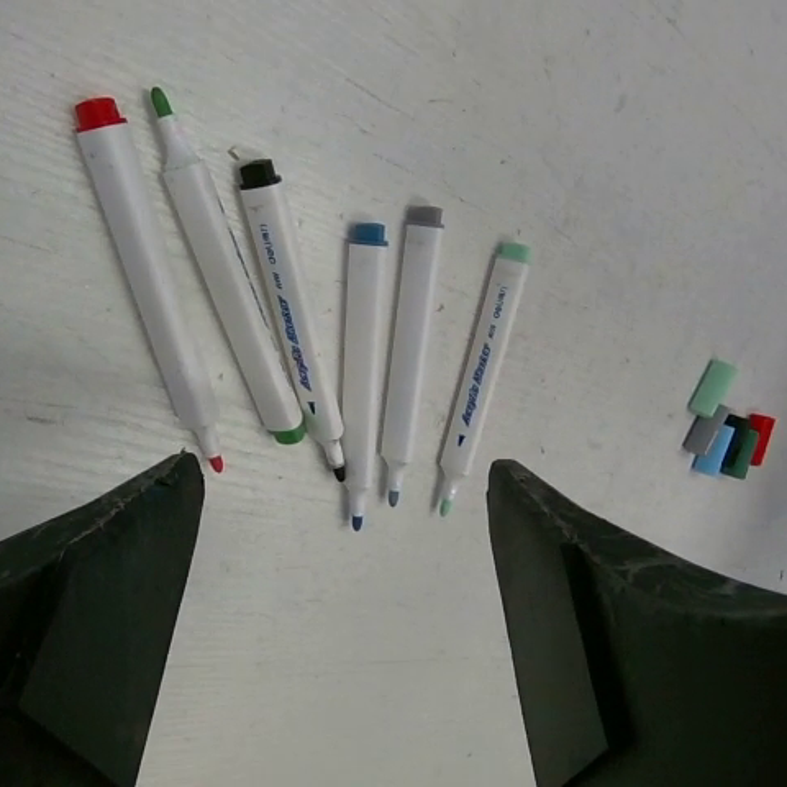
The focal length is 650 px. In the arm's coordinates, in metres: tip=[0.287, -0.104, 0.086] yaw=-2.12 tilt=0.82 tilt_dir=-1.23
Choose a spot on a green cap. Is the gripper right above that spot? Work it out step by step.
Green cap: at (287, 438)
Spot straight below the gripper: (224, 398)
Offset right in the image ≈ 0.017 m
Offset up in the image ≈ -0.015 m
Image right, in the arm's axes = (cos(yaw), sin(yaw)) = (cos(-2.12), sin(-2.12)) = (-0.522, -0.853)
Image up, in the arm's axes = (-sin(yaw), cos(yaw)) = (0.853, -0.522)
Move = offset right × image right + offset up × image up = 0.017 × (-0.522, -0.853) + (-0.015) × (0.853, -0.522) = (-0.022, -0.007) m
Target = tip + move = (0.287, -0.104) + (-0.022, -0.007) = (0.265, -0.111) m
Distance to move = √((-0.022)² + (-0.007)²) = 0.023 m
Lined up (within 0.02 m)? 0.023 ≥ 0.02, so no
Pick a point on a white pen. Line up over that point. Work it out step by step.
White pen: at (422, 238)
Spot straight below the gripper: (224, 398)
Offset right in the image ≈ 0.069 m
Offset up in the image ≈ 0.049 m
Image right, in the arm's axes = (cos(yaw), sin(yaw)) = (cos(-2.12), sin(-2.12)) = (-0.522, -0.853)
Image up, in the arm's axes = (-sin(yaw), cos(yaw)) = (0.853, -0.522)
Move = offset right × image right + offset up × image up = 0.069 × (-0.522, -0.853) + 0.049 × (0.853, -0.522) = (0.006, -0.084) m
Target = tip + move = (0.287, -0.104) + (0.006, -0.084) = (0.293, -0.188) m
Distance to move = √(0.006² + (-0.084)²) = 0.084 m
Already lined up (within 0.02 m)? 0.084 ≥ 0.02, so no
